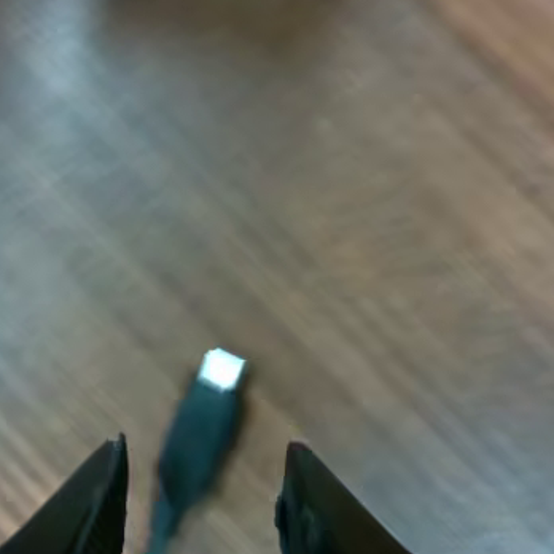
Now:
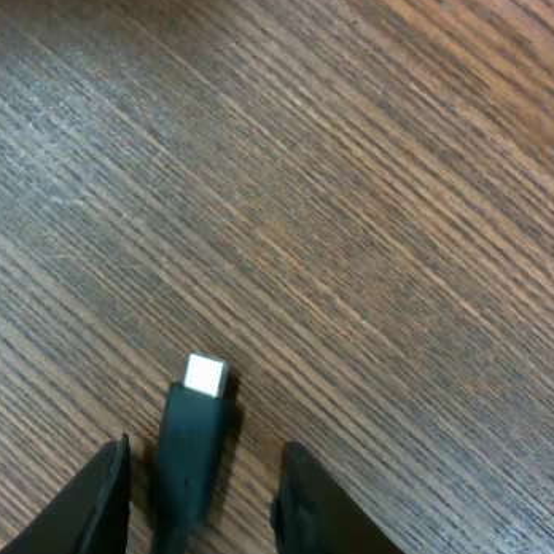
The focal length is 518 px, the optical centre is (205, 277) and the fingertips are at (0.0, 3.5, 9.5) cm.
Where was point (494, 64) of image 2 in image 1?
out of view
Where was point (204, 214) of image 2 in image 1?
[290, 227]
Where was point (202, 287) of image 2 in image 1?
[281, 293]
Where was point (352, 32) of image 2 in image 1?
[450, 65]
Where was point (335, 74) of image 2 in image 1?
[428, 104]
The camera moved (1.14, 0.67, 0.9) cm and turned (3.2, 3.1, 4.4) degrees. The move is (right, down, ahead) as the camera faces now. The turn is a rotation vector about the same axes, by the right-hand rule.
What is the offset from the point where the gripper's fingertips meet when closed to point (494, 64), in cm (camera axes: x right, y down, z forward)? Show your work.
Match in image 1: out of view, so can't triangulate
Depth ≈ 9.6 cm
Right of the camera = (x - centre x) * depth / focal length = (494 - 205) * 9.6 / 518 = 5.4 cm
Down from the camera = (y - centre y) * depth / focal length = (64 - 277) * 9.6 / 518 = -3.9 cm
From the fingertips = (right, down, depth) - fingertips = (5.4, -3.9, 9.6) - (0.0, 3.5, 9.5) = (5.4, -7.4, 0.1) cm
Between the fingers? no
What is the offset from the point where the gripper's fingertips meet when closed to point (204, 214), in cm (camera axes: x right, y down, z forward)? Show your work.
Match in image 1: (290, 227)
Lens distortion: small
With the camera's turn undone = (290, 227) rotated by (-3.2, -3.1, -4.4) degrees = (258, 251)
Disparity in x = 258 - 204 = 54 px
Pixels from centre = 258 - 205 = 53 px
Depth = (focal length * move right - pixels from centre * move ahead) / disparity = (518 * 1.14 - 53 * 0.9) / 54 = (590.52 - 47.7) / 54 = 542.82 / 54 = 10.1 cm
Right of the camera = (x - centre x) * depth / focal length = (204 - 205) * 10.1 / 518 = 0.0 cm
Down from the camera = (y - centre y) * depth / focal length = (214 - 277) * 10.1 / 518 = -1.2 cm
From the fingertips = (right, down, depth) - fingertips = (0.0, -1.2, 10.1) - (0.0, 3.5, 9.5) = (0.0, -4.7, 0.6) cm
Between the fingers? no
